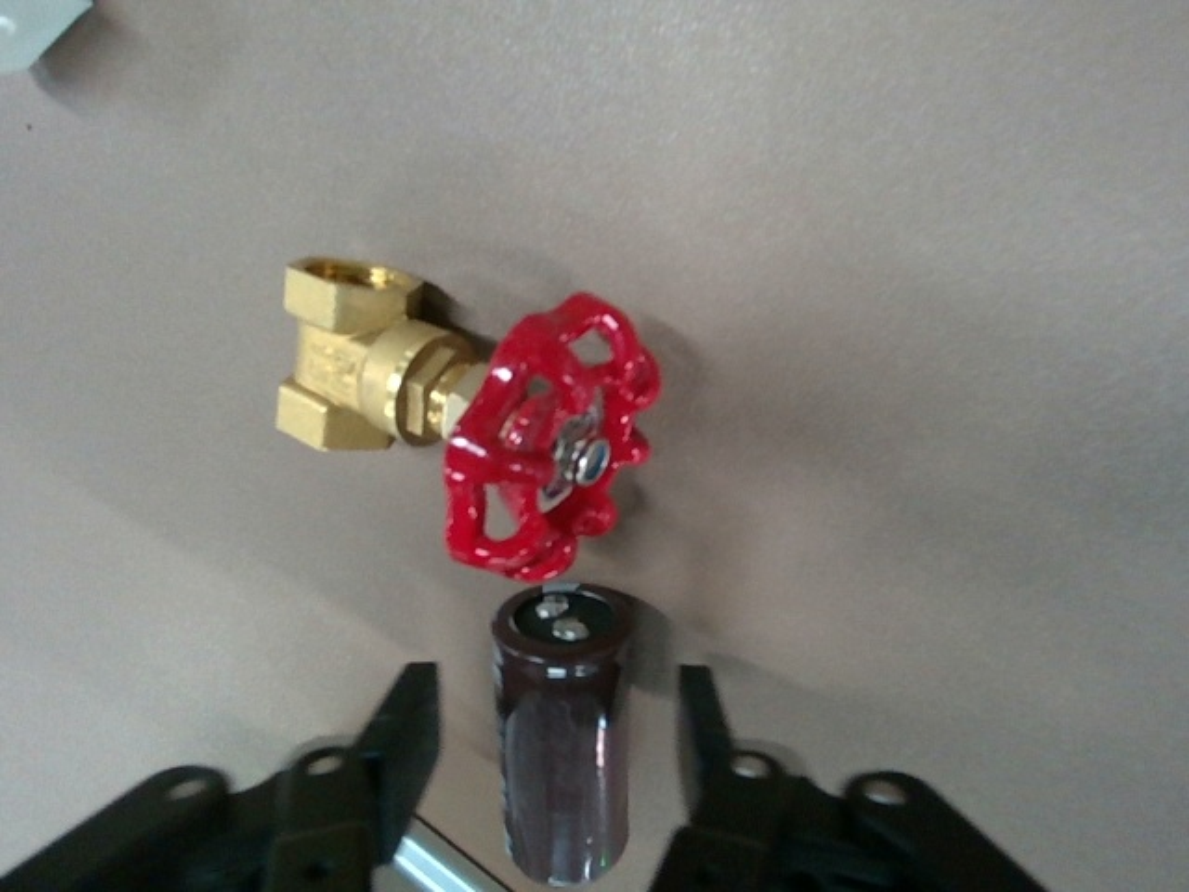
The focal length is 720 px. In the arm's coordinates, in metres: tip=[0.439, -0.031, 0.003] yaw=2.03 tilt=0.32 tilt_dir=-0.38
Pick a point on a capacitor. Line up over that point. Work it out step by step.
Capacitor: at (556, 746)
Going straight down, the gripper lands at: (555, 726)
Error right in the picture ≈ 0.006 m
Error up in the picture ≈ 0.009 m (as if seen from straight overhead; perspective puts the point's pixel below the landing spot)
Picture right, in the arm's axes = (cos(yaw), sin(yaw)) = (cos(2.03), sin(2.03)) = (-0.443, 0.896)
Picture up, in the arm's axes = (-sin(yaw), cos(yaw)) = (-0.896, -0.443)
Move = error right · picture right + error up · picture up = 0.006 · (-0.443, 0.896) + 0.009 · (-0.896, -0.443) = (-0.011, 0.001) m
Target = tip + move = (0.439, -0.031) + (-0.011, 0.001) = (0.428, -0.030) m
Distance to move = √((-0.011)² + 0.001²) = 0.011 m
Lined up already (within 0.02 m)? 0.011 < 0.02, so yes
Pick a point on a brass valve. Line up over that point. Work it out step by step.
Brass valve: at (472, 419)
Going straight down, the gripper lands at: (555, 726)
Error right in the picture ≈ 0.001 m
Error up in the picture ≈ 0.082 m
Picture right, in the arm's axes = (cos(yaw), sin(yaw)) = (cos(2.03), sin(2.03)) = (-0.443, 0.896)
Picture up, in the arm's axes = (-sin(yaw), cos(yaw)) = (-0.896, -0.443)
Move = error right · picture right + error up · picture up = 0.001 · (-0.443, 0.896) + 0.082 · (-0.896, -0.443) = (-0.074, -0.035) m
Target = tip + move = (0.439, -0.031) + (-0.074, -0.035) = (0.365, -0.066) m
Distance to move = √((-0.074)² + (-0.035)²) = 0.082 m
Lined up already (within 0.02 m)? 0.082 ≥ 0.02, so no
